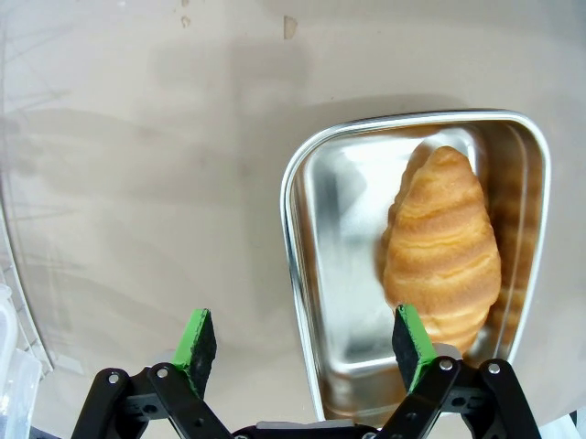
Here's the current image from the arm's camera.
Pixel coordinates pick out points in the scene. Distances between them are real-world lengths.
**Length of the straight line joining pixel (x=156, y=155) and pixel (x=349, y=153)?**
About 0.105 m.

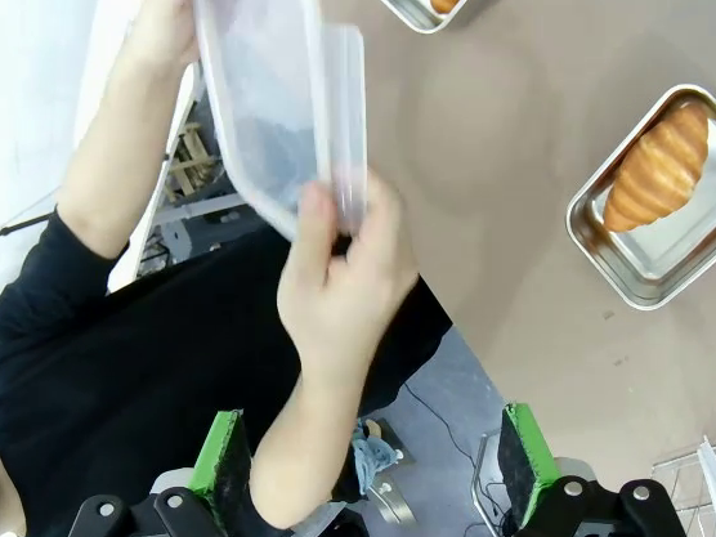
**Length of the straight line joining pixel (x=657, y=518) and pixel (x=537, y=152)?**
About 0.425 m.

